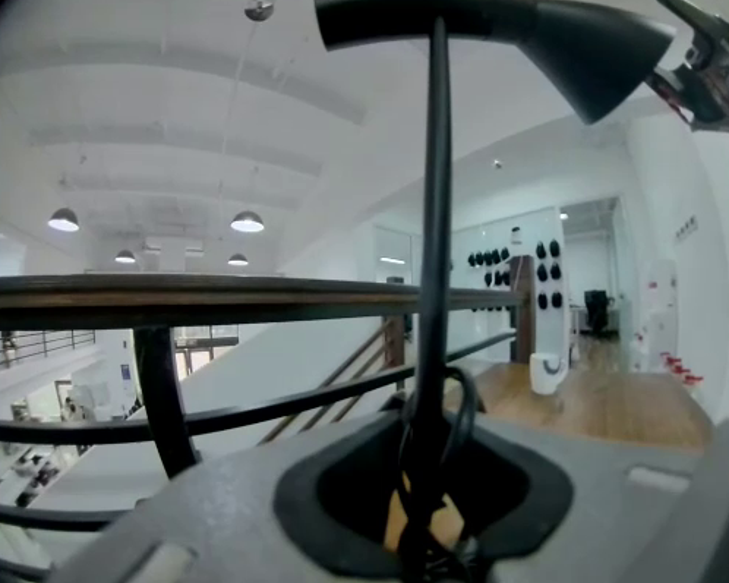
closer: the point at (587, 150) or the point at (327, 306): The point at (327, 306)
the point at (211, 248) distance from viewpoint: 610 centimeters
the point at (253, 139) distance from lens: 339 centimeters
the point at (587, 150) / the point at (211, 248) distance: 881 centimeters
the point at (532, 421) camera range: 36 centimeters
